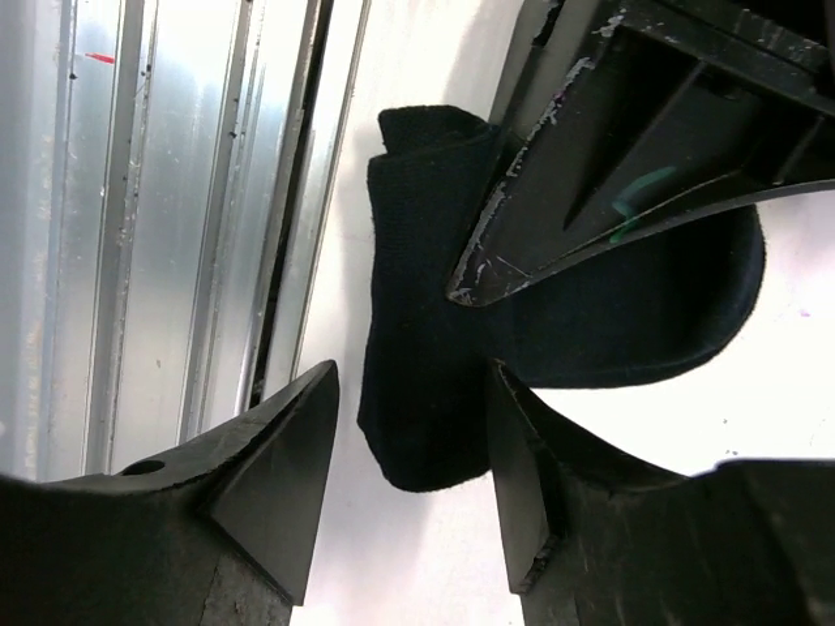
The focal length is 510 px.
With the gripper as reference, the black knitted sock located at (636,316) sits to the right.
